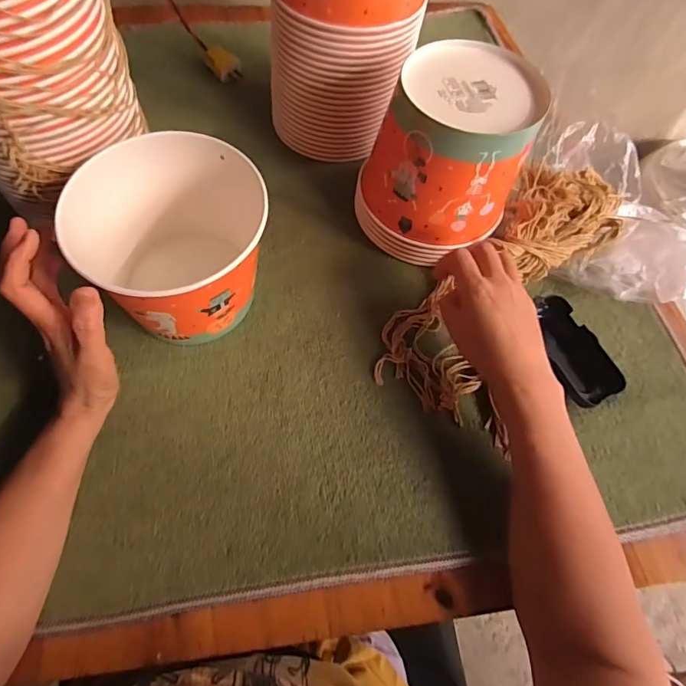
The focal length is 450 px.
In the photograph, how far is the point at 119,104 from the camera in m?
0.37

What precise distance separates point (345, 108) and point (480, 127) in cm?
18.0

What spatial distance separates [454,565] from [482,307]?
0.688 ft

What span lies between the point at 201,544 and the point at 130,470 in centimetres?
8.8

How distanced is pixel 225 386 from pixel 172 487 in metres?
0.10

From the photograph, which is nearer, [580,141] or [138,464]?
[138,464]

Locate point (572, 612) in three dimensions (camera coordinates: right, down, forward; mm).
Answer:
(154, 183, 344)

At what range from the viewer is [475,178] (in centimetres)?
40.1

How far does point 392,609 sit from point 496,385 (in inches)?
7.75

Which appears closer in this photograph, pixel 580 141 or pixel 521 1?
pixel 580 141

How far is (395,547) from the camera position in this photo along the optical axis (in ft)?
1.28

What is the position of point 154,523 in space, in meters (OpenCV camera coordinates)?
(-0.159, 0.148, 0.372)

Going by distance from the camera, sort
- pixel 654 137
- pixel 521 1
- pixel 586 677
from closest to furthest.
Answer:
pixel 586 677 → pixel 521 1 → pixel 654 137

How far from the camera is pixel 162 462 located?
15.38 inches

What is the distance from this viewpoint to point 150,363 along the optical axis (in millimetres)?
420

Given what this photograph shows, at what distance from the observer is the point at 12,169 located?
1.155ft

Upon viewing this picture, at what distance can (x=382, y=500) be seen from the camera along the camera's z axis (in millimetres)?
404

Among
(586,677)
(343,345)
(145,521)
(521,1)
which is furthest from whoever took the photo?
(521,1)

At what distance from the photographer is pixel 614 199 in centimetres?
51.6

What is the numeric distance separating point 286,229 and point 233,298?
0.15 m

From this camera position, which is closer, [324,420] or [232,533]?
[232,533]

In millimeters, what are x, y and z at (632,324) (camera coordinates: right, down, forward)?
(300, -22, 501)

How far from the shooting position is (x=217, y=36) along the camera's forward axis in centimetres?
61.7
